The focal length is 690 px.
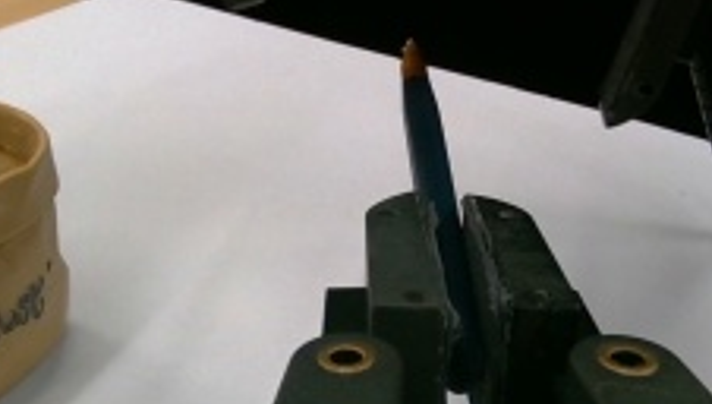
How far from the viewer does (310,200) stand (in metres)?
0.356

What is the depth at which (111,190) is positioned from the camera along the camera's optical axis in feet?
1.098

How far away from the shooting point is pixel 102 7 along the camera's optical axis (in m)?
0.545

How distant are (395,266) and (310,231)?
24.4 cm

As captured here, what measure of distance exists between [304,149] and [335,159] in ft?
0.064

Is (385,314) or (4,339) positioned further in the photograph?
(4,339)

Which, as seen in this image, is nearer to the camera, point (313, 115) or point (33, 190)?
point (33, 190)

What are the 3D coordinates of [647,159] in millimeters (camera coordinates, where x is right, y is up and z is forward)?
(196, 28, 456)

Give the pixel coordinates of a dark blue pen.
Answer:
(430, 149)

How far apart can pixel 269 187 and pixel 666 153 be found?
0.284 metres

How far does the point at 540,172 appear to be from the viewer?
42.1cm

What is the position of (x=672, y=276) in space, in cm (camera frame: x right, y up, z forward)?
(16.3, -3.8, 34.6)

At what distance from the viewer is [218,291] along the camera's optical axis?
283 mm

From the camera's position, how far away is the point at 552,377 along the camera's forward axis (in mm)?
81

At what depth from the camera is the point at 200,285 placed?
28.5 centimetres

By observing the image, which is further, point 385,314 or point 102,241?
point 102,241

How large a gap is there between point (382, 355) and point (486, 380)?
0.065ft

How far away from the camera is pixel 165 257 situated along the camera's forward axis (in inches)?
11.73
